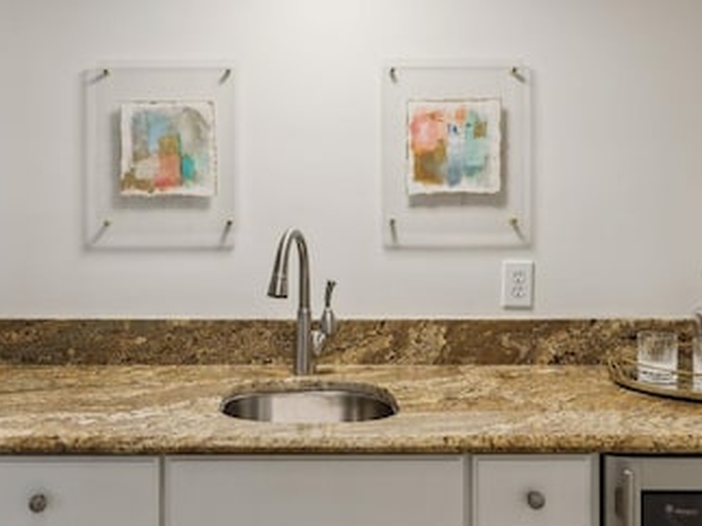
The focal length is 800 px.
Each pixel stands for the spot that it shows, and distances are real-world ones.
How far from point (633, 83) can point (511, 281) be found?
24.7 inches

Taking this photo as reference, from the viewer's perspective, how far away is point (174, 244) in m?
2.11

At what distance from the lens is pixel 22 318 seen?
82.3 inches

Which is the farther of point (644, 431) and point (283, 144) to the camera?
point (283, 144)

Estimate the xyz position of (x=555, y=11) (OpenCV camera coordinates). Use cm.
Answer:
(54, -68, 216)

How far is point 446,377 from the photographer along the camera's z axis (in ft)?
6.78

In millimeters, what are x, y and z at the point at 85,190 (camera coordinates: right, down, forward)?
(-714, -196, 2084)

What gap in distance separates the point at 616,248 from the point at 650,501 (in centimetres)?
80

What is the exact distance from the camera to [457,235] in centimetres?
217

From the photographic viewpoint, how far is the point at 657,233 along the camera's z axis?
2.22 m

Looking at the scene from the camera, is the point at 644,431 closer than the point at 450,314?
Yes

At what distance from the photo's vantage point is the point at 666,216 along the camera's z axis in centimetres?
222

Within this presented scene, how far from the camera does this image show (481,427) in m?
1.62

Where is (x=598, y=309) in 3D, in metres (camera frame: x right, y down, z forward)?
(0.66, 0.12, 2.22)

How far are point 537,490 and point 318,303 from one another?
0.79 metres

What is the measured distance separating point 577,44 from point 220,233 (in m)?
1.09

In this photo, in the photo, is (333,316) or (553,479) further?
(333,316)

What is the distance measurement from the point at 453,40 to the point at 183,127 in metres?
0.76

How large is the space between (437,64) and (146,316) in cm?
104

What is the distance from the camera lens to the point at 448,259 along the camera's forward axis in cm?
218

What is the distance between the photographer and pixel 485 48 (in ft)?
7.04
